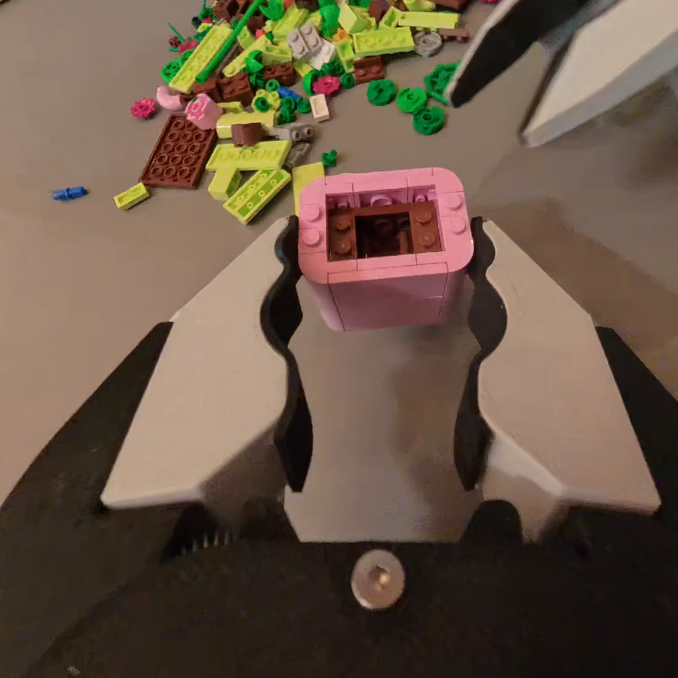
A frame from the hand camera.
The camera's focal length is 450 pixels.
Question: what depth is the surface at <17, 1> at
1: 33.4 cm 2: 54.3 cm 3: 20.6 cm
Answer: 1

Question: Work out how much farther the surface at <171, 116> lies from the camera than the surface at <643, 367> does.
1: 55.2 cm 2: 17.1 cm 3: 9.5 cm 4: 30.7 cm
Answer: 2

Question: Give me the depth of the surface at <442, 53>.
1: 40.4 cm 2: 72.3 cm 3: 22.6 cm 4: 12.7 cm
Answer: 3

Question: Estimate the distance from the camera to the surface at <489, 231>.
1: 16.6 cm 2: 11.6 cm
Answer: 2

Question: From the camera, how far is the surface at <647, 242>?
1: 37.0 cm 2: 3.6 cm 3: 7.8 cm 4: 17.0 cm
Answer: 4

